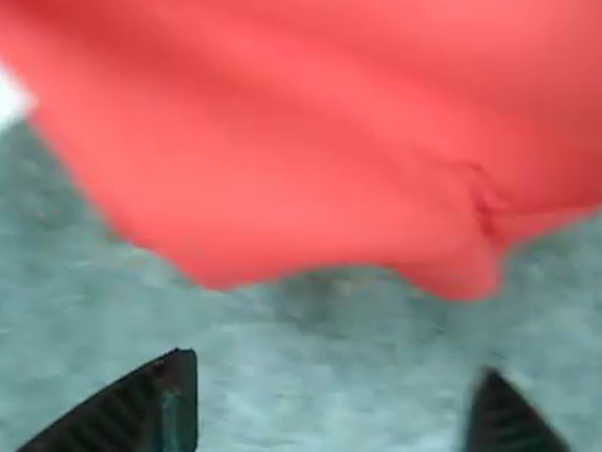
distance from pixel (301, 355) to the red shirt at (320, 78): 6.5cm
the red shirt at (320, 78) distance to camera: 13.7cm
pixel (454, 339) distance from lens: 16.2cm
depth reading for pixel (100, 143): 13.6cm
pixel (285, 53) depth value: 13.5cm
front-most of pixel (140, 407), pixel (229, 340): pixel (140, 407)
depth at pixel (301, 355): 16.1cm
